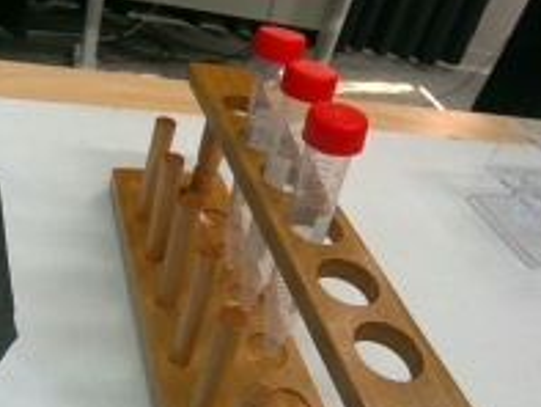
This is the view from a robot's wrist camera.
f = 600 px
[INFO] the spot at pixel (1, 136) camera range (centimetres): 35.8
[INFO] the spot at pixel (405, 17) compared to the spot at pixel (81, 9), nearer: spot at pixel (81, 9)
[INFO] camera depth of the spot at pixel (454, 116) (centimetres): 66.2
